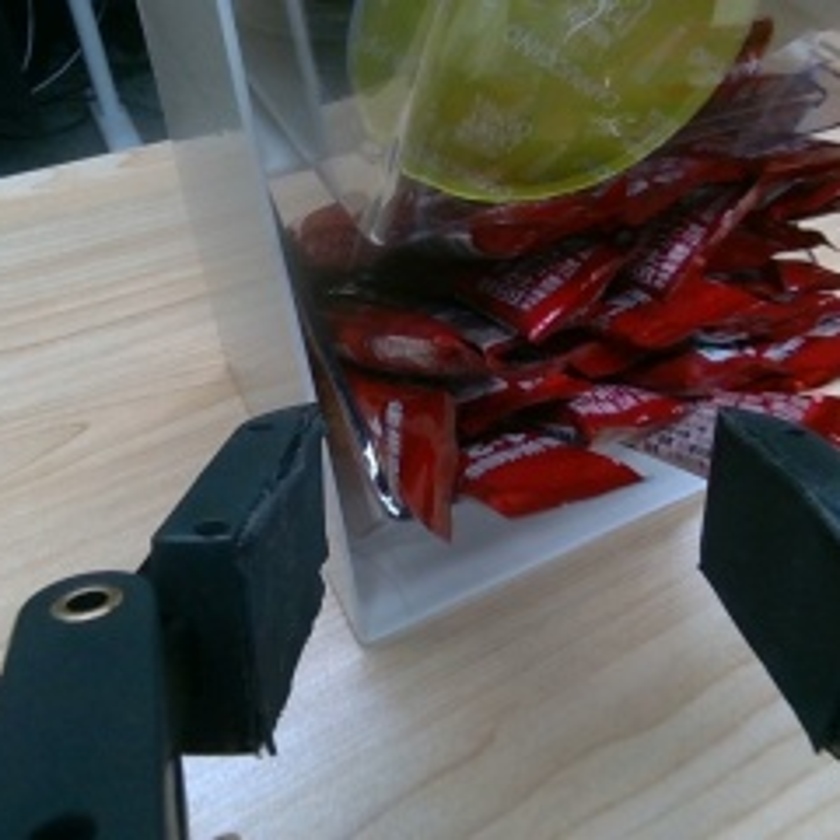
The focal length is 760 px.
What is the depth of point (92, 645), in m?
0.06
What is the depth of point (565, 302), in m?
0.13
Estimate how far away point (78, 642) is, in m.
0.06
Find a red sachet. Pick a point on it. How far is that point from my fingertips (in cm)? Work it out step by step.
Where the fingertips would meet: at (506, 471), depth: about 11.4 cm
Red sachet: at (530, 474), depth: about 13.2 cm
Ahead = object depth - fingertip depth = 13.2 - 11.4 = 1.8 cm
Right of the fingertips: about 0.6 cm
Down from the fingertips: about 0.2 cm
Total distance = sqrt(ahead^2 + right^2 + down^2) = sqrt(1.8^2 + 0.6^2 + 0.2^2) = 1.9 cm
